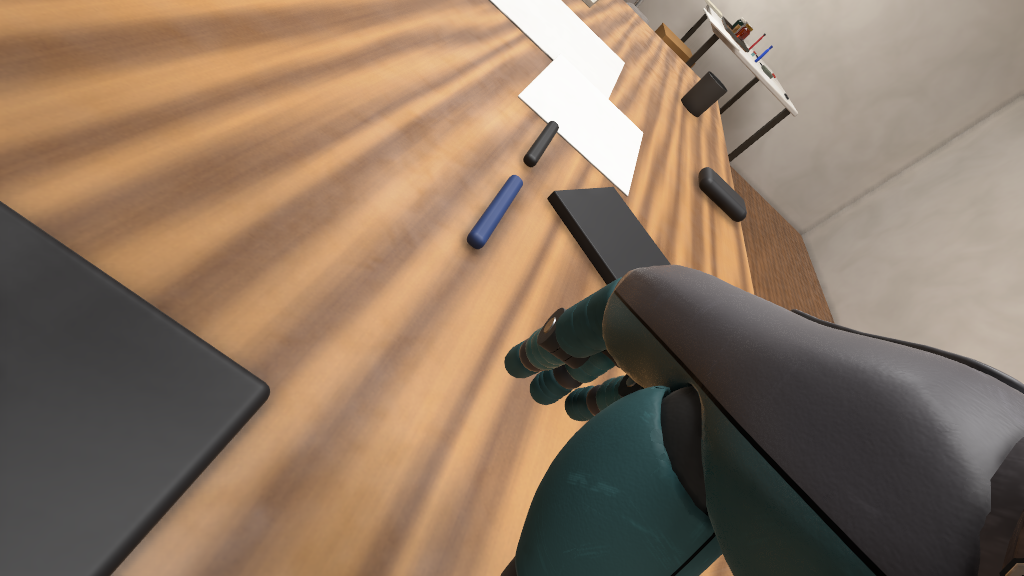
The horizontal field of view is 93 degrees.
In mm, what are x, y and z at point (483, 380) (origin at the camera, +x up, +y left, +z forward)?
(-63, 19, 330)

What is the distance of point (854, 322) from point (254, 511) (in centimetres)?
444.7

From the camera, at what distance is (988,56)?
378.1 centimetres

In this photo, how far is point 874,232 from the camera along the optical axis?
4.170 meters

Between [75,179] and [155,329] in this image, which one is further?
[75,179]

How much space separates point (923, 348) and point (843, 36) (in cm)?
513.9

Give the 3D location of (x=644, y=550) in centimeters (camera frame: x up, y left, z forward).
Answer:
(-4.1, -2.1, 7.5)

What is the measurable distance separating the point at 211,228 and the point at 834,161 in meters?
5.404

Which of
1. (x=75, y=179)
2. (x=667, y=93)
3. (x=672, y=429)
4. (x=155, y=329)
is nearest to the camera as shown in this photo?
(x=672, y=429)

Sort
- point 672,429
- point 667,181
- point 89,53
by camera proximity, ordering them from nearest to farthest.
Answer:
point 672,429 → point 89,53 → point 667,181

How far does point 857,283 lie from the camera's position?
12.948ft

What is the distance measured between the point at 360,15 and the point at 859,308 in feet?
14.285

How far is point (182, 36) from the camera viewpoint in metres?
0.339

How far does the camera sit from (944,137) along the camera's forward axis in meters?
4.161

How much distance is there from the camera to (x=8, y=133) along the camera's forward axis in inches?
9.27

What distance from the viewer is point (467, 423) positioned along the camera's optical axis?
0.303 metres

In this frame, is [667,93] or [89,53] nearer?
[89,53]

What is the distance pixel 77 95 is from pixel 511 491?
33.3cm

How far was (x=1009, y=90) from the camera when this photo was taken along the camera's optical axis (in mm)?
3863

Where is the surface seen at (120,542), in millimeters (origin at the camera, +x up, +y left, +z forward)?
(-90, 139, 172)

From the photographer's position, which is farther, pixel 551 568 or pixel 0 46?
pixel 0 46

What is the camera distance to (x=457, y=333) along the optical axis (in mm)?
340

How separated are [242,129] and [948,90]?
17.868 ft
